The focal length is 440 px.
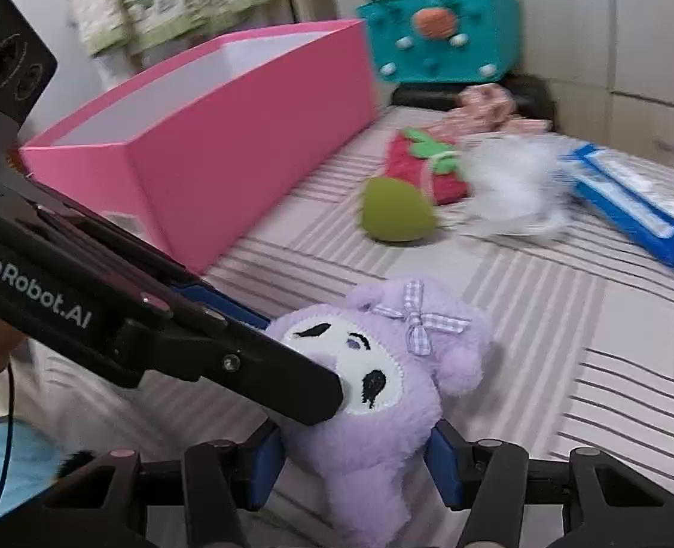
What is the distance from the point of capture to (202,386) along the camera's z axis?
0.22 metres

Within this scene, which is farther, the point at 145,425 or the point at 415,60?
the point at 415,60

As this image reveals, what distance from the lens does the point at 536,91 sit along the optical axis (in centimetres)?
81.7

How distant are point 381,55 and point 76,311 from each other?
970 millimetres

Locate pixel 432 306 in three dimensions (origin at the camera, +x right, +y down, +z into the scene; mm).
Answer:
(33, 11, 152)

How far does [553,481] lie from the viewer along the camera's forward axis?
7.8cm

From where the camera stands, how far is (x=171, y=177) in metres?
0.26

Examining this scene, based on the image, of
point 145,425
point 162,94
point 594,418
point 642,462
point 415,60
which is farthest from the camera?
point 415,60

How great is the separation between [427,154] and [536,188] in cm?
8.1

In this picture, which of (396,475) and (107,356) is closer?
(107,356)

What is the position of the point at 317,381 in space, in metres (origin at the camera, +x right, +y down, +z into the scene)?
(-0.005, 0.030, 0.121)

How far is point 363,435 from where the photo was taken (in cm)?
12.0

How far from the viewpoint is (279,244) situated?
0.31 metres

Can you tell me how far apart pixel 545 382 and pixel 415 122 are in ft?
1.05

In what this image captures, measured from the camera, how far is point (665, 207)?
24.6 cm

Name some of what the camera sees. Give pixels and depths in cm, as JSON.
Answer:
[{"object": "striped bed", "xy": [625, 328], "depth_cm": 19.9}, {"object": "purple plush toy", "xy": [374, 388], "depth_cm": 12.8}, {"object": "pink box", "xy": [213, 148], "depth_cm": 28.4}, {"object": "strawberry", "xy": [426, 166], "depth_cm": 28.8}]

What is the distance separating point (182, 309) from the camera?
10.4 centimetres

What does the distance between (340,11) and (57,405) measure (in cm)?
115.9
